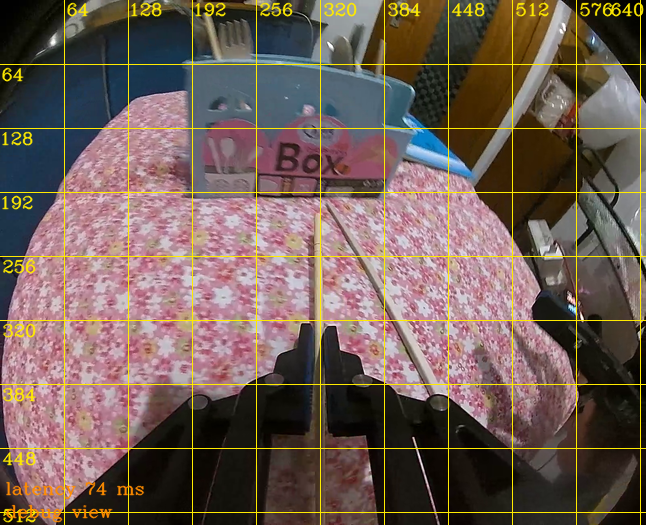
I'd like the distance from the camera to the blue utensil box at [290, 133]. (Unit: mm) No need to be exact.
155 millimetres
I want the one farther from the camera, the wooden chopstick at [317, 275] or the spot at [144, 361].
The wooden chopstick at [317, 275]
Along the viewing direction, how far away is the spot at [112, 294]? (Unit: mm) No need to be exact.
118 millimetres
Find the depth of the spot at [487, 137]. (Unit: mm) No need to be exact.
1073 millimetres
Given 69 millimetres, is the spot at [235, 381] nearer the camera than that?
No
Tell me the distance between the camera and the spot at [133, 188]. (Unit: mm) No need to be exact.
184 millimetres
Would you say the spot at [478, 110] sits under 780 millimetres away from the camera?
No
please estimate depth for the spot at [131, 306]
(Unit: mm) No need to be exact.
119 millimetres
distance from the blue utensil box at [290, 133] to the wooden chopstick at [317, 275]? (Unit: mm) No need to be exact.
101 millimetres
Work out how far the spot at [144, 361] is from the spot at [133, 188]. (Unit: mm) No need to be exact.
176 millimetres
